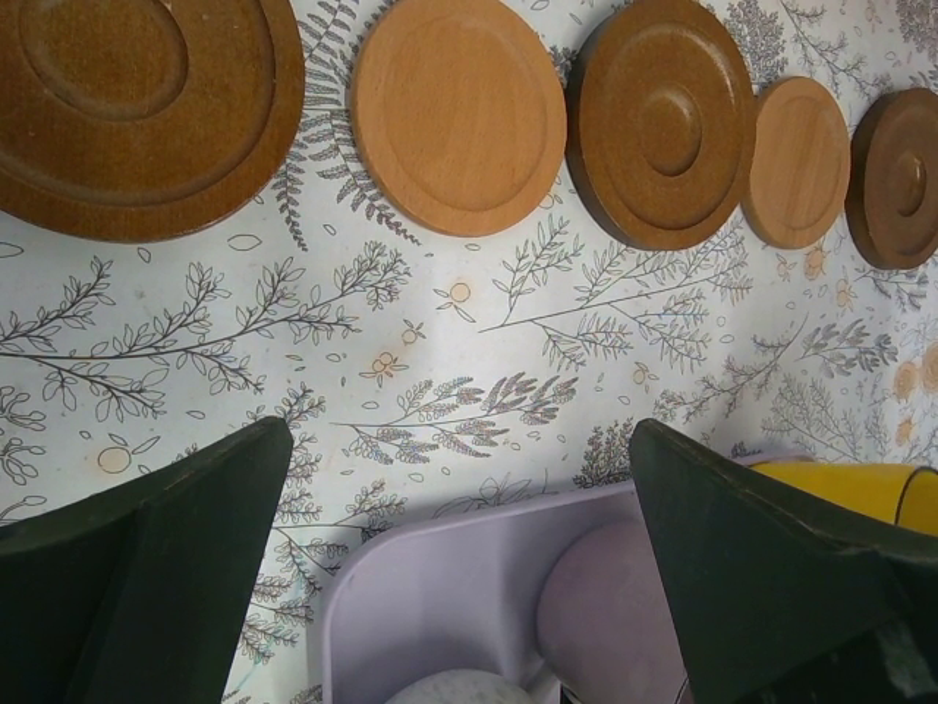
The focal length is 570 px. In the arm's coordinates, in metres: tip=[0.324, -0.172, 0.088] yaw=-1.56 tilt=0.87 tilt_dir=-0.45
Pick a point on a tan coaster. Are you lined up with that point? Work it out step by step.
Tan coaster: at (458, 96)
Spot straight below the gripper: (364, 385)
Gap right in the image ≈ 0.035 m
Gap up in the image ≈ 0.109 m
Image right, in the arm's axes = (cos(yaw), sin(yaw)) = (cos(-1.56), sin(-1.56)) = (0.011, -1.000)
Image up, in the arm's axes = (-sin(yaw), cos(yaw)) = (1.000, 0.011)
Move = gap right × image right + gap up × image up = 0.035 × (0.011, -1.000) + 0.109 × (1.000, 0.011) = (0.109, -0.034) m
Goal = tip + move = (0.324, -0.172) + (0.109, -0.034) = (0.433, -0.206) m
Distance to move = √(0.109² + (-0.034)²) = 0.114 m
Lined up (within 0.02 m)? 0.114 ≥ 0.02, so no
